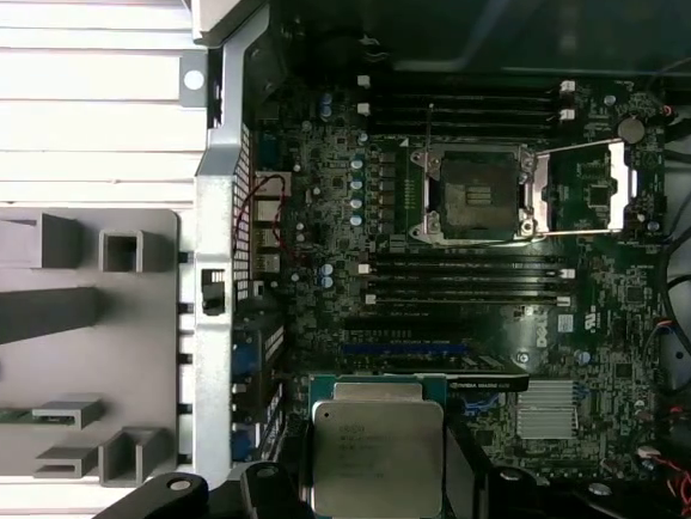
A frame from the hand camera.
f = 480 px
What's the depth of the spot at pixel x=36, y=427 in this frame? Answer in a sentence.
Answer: The spot at pixel x=36, y=427 has a depth from the camera of 34.0 cm.
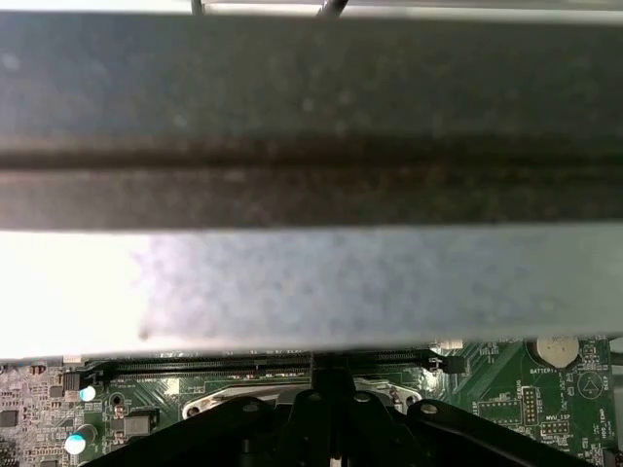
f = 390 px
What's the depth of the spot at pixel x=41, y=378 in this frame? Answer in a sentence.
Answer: The spot at pixel x=41, y=378 has a depth from the camera of 16.3 cm.
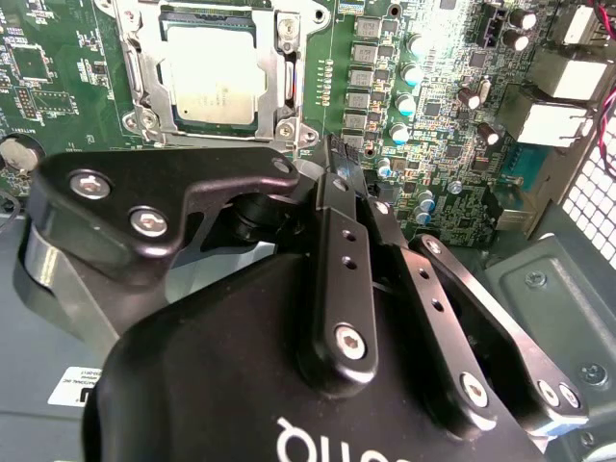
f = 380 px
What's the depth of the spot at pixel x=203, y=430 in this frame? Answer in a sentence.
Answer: The spot at pixel x=203, y=430 has a depth from the camera of 5.1 cm.
